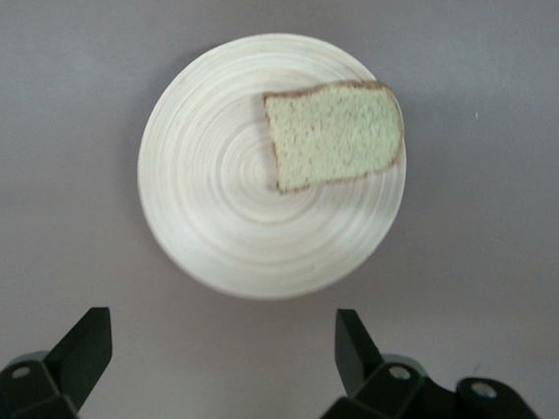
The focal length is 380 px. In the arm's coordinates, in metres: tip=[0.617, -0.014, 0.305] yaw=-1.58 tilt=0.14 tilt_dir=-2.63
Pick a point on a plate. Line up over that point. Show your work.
Plate: pixel (216, 204)
Going straight down, the gripper lands at: (220, 187)
Offset right in the picture ~ -0.006 m
Offset up in the picture ~ -0.020 m
Picture right, in the arm's axes = (cos(yaw), sin(yaw)) = (cos(-1.58), sin(-1.58)) = (-0.009, -1.000)
Picture up, in the arm's axes = (-sin(yaw), cos(yaw)) = (1.000, -0.009)
Move = offset right * picture right + offset up * picture up = -0.006 * (-0.009, -1.000) + (-0.020) * (1.000, -0.009) = (-0.020, 0.006) m
New position = tip + move = (0.617, -0.014) + (-0.020, 0.006) = (0.597, -0.008) m
Distance to move = sqrt((-0.020)**2 + 0.006**2) = 0.021 m
Lined up before moving (within 0.02 m)? 0.021 >= 0.02, so no
